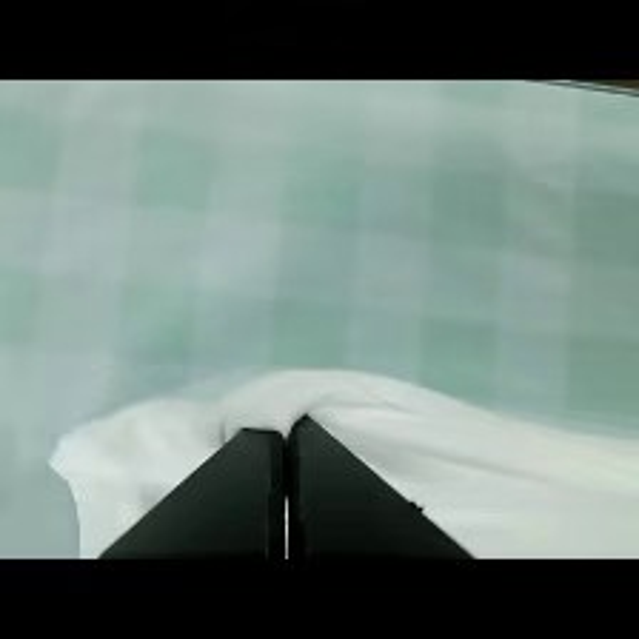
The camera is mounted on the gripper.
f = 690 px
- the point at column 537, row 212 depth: 36.8 centimetres
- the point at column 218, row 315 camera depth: 35.4 centimetres
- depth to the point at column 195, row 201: 35.8 centimetres
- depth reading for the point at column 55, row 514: 34.0 centimetres
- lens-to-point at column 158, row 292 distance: 35.3 centimetres
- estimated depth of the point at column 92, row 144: 35.8 centimetres
